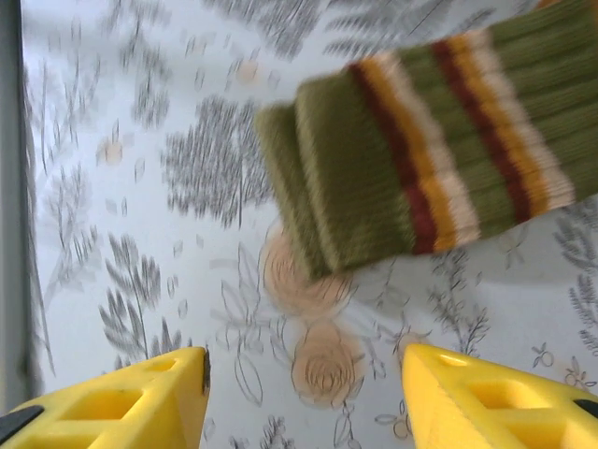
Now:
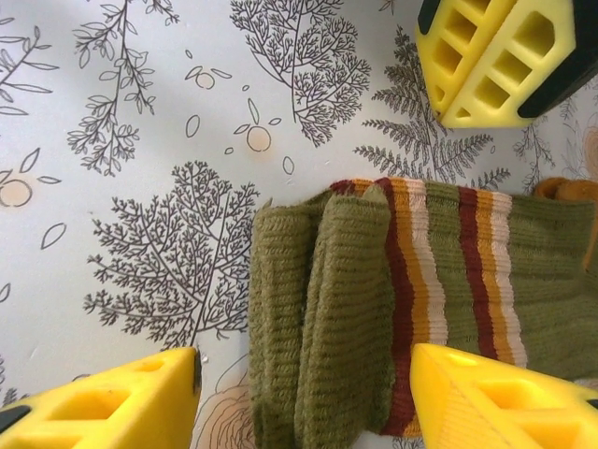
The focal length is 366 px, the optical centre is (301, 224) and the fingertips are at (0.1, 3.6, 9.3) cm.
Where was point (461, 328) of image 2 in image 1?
[469, 153]
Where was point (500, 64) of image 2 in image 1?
out of view
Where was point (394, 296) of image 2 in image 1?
[387, 144]
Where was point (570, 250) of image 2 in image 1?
[576, 49]
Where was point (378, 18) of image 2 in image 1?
out of view
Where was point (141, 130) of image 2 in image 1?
[169, 90]
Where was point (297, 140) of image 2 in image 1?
[275, 61]
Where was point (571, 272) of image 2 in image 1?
[592, 71]
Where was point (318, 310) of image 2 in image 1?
[312, 164]
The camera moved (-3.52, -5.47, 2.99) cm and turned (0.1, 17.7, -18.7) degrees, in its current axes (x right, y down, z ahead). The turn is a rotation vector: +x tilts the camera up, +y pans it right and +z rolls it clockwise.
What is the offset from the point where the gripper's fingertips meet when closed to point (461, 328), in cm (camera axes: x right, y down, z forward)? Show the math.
Same point in image 1: (469, 153)
Lens distortion: small
With the camera's turn undone = (469, 153) rotated by (-0.1, -17.7, 18.7) degrees = (359, 195)
Disparity in y = 195 - 328 = -133 px
Pixels from centre = 195 - 224 = -29 px
Depth = (focal length · move down - pixels from centre · move ahead) / disparity = (366 · (-5.47) - (-29) · 2.99) / (-133) = (-2002.02 - (-86.71)) / (-133) = -1915.31 / (-133) = 14.4 cm
Right of the camera = (x - centre x) · depth / focal length = (461 - 301) · 14.4 / 366 = 6.3 cm
Down from the camera = (y - centre y) · depth / focal length = (328 - 224) · 14.4 / 366 = 4.1 cm
From the fingertips = (right, down, depth) - fingertips = (6.3, 4.1, 14.4) - (0.1, 3.6, 9.3) = (6.2, 0.5, 5.1) cm
Between the fingers? no
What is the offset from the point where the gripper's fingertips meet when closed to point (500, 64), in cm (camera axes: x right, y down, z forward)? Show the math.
Same point in image 1: out of view, so can't triangulate
Depth by eye ≈ 11.0 cm
Right of the camera ≈ 6.1 cm
Down from the camera ≈ -4.9 cm
From the fingertips = (right, down, depth) - fingertips = (6.1, -4.9, 11.0) - (0.1, 3.6, 9.3) = (6.0, -8.5, 1.7) cm
Between the fingers? no
